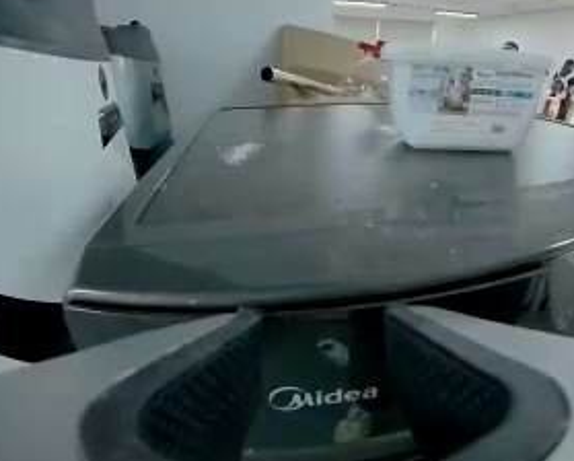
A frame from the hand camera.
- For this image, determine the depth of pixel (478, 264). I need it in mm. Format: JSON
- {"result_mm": 119}
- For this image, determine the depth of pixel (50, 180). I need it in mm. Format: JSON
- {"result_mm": 295}
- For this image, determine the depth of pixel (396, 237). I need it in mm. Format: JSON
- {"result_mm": 143}
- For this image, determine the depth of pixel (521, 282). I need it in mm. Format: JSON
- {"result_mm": 120}
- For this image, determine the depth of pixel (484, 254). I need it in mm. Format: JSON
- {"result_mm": 124}
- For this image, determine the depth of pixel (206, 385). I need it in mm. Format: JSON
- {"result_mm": 92}
